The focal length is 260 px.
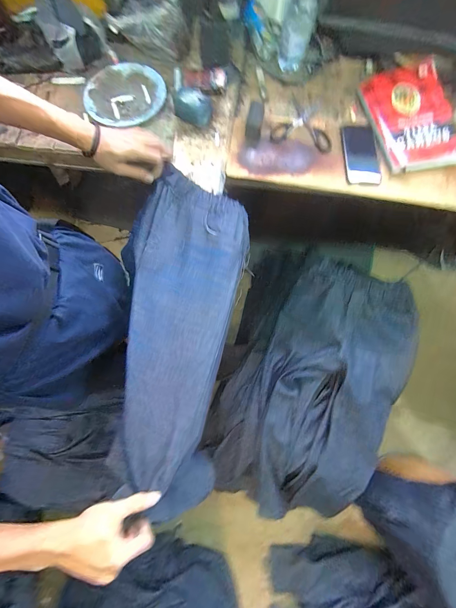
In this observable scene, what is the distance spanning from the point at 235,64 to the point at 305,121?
0.742ft

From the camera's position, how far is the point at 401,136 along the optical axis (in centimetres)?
59.8

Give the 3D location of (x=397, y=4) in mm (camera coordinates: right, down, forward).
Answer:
(506, -893, 779)

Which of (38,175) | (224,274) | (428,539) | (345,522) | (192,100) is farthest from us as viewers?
(38,175)

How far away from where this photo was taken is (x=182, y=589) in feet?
3.069

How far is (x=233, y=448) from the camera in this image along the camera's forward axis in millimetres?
888

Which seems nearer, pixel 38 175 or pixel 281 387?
pixel 281 387

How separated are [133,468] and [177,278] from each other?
344mm

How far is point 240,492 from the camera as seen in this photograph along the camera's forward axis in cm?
117.0

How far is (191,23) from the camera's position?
65.8cm

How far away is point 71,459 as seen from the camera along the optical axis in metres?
0.785

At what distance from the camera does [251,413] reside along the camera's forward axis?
875mm

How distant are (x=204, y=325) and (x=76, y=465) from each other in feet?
2.194

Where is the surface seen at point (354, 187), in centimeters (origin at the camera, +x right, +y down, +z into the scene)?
(28.7, -26.4, 59.3)

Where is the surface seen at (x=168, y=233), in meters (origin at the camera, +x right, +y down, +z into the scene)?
(-0.123, -0.144, 0.539)

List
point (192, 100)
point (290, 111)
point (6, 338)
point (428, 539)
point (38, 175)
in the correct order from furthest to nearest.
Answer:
point (38, 175), point (428, 539), point (290, 111), point (192, 100), point (6, 338)

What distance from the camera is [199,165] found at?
1.977ft

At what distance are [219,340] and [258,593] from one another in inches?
51.86

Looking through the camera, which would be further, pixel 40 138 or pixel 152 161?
pixel 40 138

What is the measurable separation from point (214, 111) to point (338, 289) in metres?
0.606

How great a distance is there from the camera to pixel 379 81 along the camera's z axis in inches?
24.40

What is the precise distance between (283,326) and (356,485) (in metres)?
0.578
